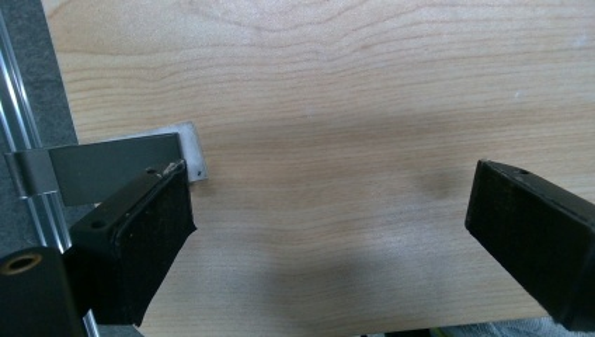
What's the range from the camera to the metal bracket near x=126, y=164?
A) 6.9 inches B) 3.9 inches C) 2.2 inches D) 1.2 inches

B

How far does the camera sit from point x=126, y=101?
A) 6.2 inches B) 1.6 inches C) 2.5 inches D) 4.0 inches

D

please estimate depth for point x=192, y=30
A) 2.6 inches B) 3.8 inches C) 1.8 inches D) 1.2 inches

B

what depth is point x=289, y=214 at
A) 2.3 inches B) 15.5 inches C) 4.3 inches D) 8.2 inches

C

Report the depth value at point x=380, y=305.
A) 4.7 inches B) 1.6 inches C) 0.9 inches D) 2.7 inches

A

How far off is point x=388, y=91 from whoever took this picture?
A) 3.9 inches B) 2.2 inches C) 7.0 inches D) 1.2 inches

A

